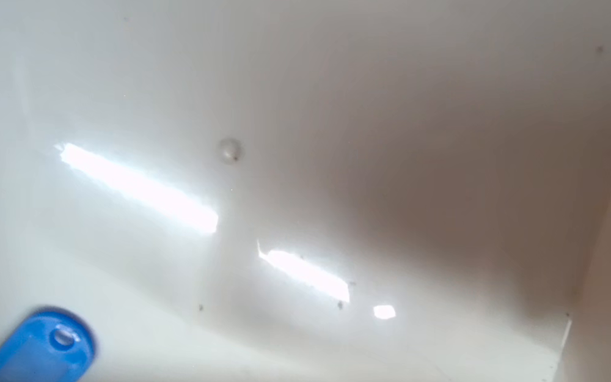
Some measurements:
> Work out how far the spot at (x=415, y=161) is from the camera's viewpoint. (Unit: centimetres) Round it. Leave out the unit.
10
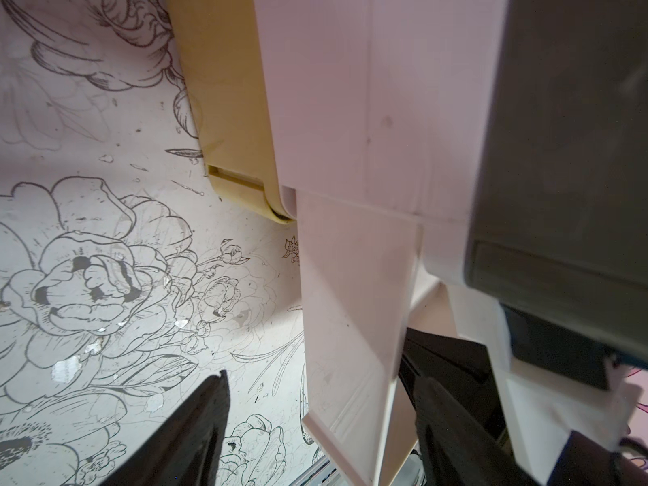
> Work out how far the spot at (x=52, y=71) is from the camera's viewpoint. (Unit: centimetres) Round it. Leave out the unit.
11
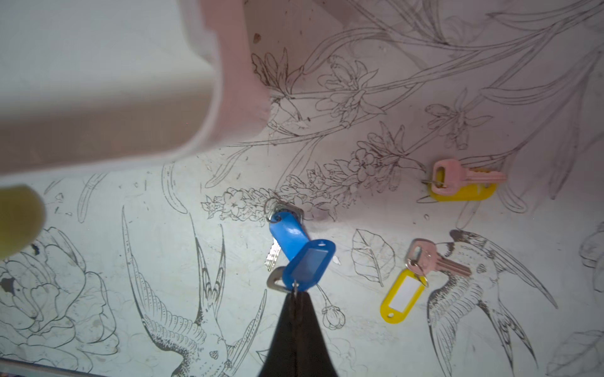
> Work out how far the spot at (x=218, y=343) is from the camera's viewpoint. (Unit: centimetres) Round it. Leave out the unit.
19
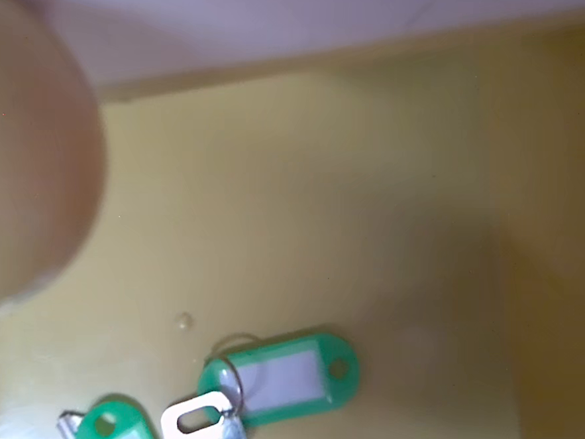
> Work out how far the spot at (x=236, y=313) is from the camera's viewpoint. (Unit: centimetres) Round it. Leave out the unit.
13
